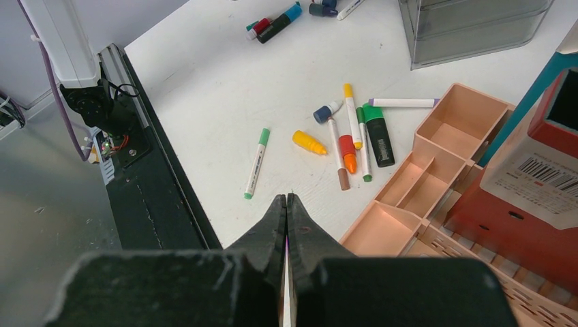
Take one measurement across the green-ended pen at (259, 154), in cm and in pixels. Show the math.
Actual size ≈ 12.2 cm
Opposite edges: (247, 198), (267, 128)
Apparent size = √((267 - 247)² + (198 - 128)²) = 73 px
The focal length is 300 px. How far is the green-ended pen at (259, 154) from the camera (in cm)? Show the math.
Distance = focal length · actual size / apparent size = 300 · 12.2 / 73 = 50.1 cm
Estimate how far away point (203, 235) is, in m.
0.46
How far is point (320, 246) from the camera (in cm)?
8.1
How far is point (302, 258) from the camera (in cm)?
7.1
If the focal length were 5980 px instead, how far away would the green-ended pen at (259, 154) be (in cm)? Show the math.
Distance = focal length · actual size / apparent size = 5980 · 12.2 / 73 = 999.4 cm
